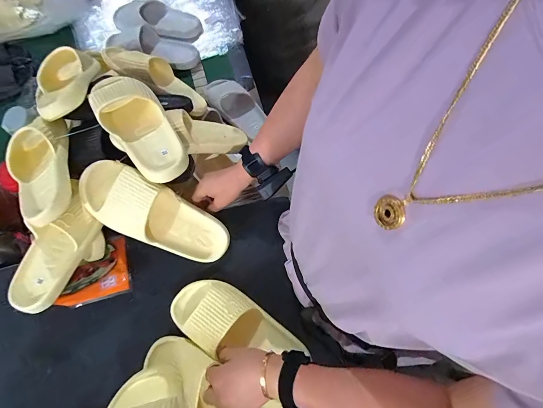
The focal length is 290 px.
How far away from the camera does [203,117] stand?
0.76 meters

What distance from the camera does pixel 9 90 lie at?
2.879 ft

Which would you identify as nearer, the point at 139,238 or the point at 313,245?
the point at 313,245

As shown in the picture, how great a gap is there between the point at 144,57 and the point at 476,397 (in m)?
0.84

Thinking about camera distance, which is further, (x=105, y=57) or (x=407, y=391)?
(x=105, y=57)

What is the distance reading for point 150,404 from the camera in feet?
1.26

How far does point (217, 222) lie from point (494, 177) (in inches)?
18.39

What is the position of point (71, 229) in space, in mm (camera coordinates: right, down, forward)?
(-331, 43, 489)

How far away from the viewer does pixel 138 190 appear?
0.49 m

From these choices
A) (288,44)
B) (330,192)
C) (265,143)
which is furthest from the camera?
(288,44)

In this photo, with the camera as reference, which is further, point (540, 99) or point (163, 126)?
point (163, 126)

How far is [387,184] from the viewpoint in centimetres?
21.5

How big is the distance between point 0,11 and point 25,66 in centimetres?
25.2

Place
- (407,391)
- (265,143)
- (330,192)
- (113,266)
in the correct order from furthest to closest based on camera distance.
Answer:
(113,266) → (265,143) → (407,391) → (330,192)

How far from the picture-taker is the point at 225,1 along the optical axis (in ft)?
3.31

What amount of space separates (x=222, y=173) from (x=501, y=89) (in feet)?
1.46

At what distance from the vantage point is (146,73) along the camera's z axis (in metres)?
0.69

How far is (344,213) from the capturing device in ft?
0.85

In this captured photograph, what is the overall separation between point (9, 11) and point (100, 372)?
3.854ft

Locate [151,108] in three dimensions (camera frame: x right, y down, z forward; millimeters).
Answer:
(-216, -173, 531)

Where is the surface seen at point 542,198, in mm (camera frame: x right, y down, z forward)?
(133, -3, 144)

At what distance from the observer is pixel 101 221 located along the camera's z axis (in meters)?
0.51

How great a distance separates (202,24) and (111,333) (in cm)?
92.0
